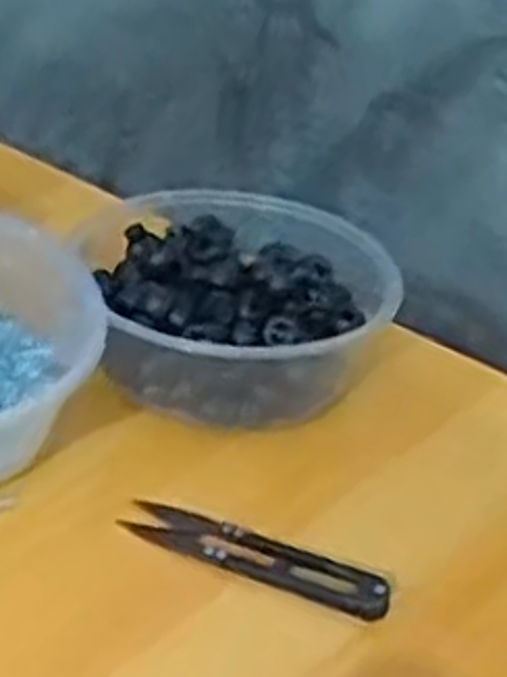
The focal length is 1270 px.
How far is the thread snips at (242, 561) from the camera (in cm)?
46.5
